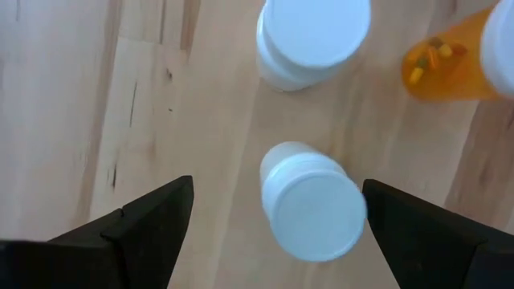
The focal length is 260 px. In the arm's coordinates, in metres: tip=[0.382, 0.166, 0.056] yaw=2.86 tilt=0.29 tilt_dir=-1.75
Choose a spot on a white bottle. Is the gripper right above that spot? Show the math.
White bottle: pixel (312, 204)
Where the gripper would land: (283, 192)
Offset right in the picture ≈ 0.010 m
Offset up in the picture ≈ -0.001 m
Picture right, in the arm's axes = (cos(yaw), sin(yaw)) = (cos(2.86), sin(2.86)) = (-0.961, 0.278)
Picture up, in the arm's axes = (-sin(yaw), cos(yaw)) = (-0.278, -0.961)
Move = offset right × picture right + offset up × picture up = 0.010 × (-0.961, 0.278) + (-0.001) × (-0.278, -0.961) = (-0.009, 0.004) m
Target = tip + move = (0.382, 0.166) + (-0.009, 0.004) = (0.373, 0.170) m
Distance to move = √((-0.009)² + 0.004²) = 0.010 m
Lined up (within 0.02 m)? 0.010 < 0.02, so yes
